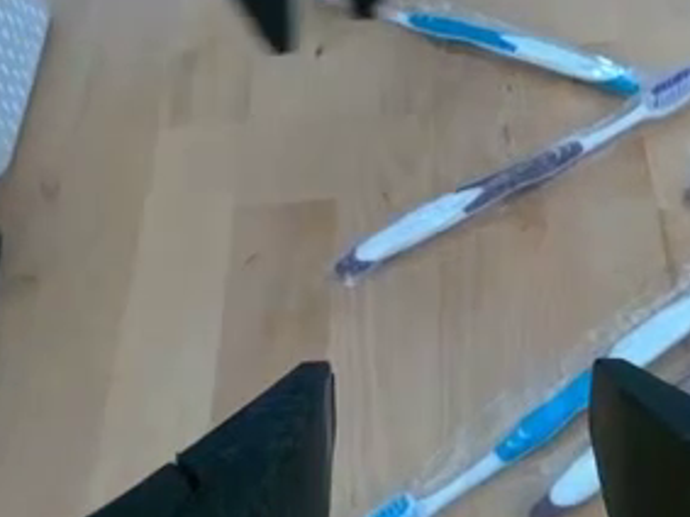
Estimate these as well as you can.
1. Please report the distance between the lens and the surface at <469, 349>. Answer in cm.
31.5 cm
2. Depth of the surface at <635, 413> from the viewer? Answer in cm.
8.8 cm
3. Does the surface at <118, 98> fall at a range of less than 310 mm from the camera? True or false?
false
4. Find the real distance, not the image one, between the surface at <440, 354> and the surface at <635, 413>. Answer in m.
0.229 m
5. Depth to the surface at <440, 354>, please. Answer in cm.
31.6 cm
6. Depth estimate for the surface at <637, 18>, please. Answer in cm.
37.7 cm
